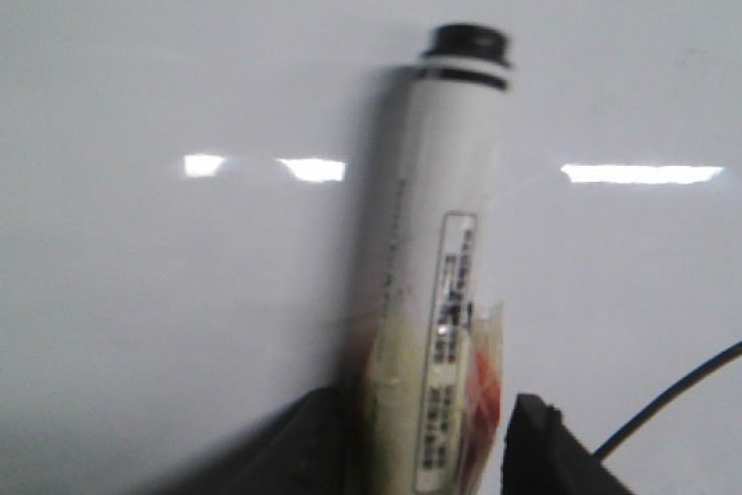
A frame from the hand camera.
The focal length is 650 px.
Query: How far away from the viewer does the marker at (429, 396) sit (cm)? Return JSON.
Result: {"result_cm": 9.9}
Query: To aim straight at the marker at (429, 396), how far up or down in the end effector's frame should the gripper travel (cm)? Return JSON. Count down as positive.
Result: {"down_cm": -1.7}
